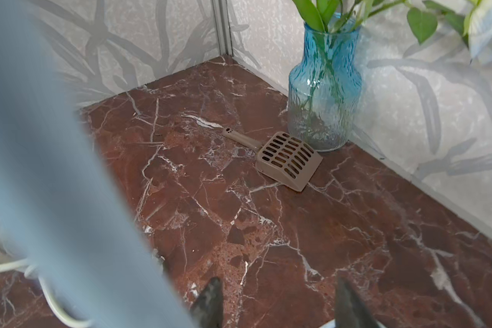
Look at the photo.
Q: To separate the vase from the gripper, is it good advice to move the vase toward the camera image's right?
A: yes
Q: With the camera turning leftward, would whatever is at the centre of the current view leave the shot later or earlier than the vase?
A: later
